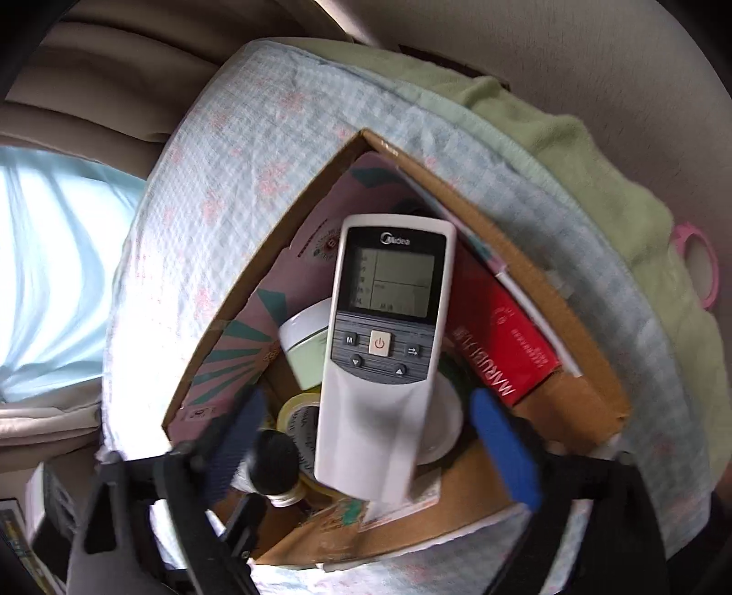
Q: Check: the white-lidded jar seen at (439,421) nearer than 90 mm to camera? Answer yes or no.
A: no
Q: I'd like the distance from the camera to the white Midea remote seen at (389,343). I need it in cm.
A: 13.0 cm
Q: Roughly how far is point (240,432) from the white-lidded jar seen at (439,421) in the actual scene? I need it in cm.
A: 10.0 cm
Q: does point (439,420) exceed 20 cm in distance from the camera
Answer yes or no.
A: no
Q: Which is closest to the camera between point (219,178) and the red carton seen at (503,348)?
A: the red carton seen at (503,348)
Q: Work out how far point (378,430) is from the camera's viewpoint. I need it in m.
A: 0.137 m
